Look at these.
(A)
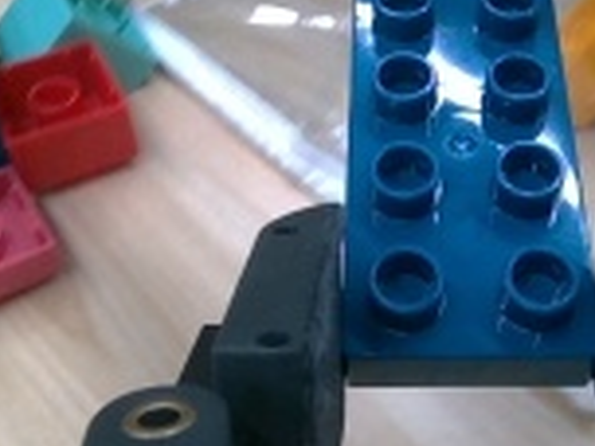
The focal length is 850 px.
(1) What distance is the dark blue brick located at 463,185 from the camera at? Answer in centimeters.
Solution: About 12.2 cm.
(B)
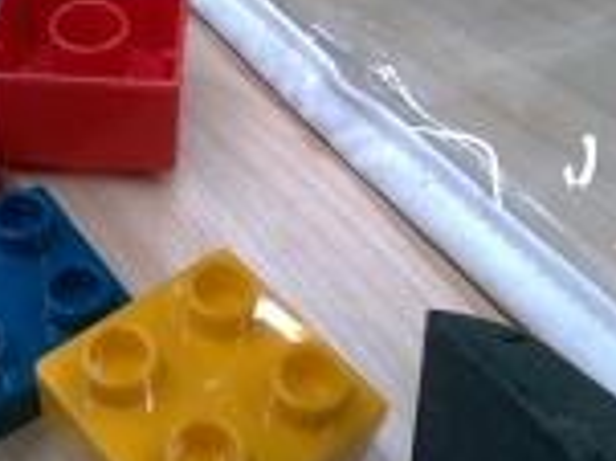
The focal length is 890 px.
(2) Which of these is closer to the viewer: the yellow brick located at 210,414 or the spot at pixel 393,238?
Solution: The yellow brick located at 210,414.
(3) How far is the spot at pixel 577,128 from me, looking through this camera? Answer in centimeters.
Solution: About 17.5 cm.
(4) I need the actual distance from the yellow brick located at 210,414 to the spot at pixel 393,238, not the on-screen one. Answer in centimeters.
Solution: About 6.1 cm.
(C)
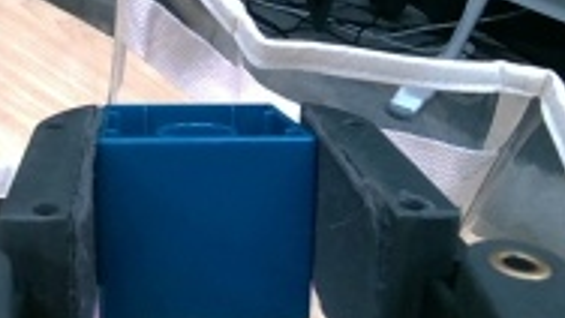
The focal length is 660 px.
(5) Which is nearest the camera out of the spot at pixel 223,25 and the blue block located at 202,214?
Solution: The blue block located at 202,214.
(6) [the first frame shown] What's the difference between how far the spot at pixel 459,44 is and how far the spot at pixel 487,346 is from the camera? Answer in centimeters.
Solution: About 5.5 cm.
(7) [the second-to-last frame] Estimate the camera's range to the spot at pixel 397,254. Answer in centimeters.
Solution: About 15.1 cm.
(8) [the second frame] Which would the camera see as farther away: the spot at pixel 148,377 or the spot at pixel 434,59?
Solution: The spot at pixel 434,59.
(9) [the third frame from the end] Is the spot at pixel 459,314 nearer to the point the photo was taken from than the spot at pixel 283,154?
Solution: Yes.
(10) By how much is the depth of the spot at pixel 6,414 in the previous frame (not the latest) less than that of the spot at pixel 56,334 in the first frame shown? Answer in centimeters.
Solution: 9.6 cm.
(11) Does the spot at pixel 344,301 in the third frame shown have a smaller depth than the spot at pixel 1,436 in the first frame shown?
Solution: Yes.
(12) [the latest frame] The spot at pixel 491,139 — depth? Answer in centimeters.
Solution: About 25.4 cm.
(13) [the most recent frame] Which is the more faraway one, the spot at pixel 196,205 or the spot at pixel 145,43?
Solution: The spot at pixel 145,43.
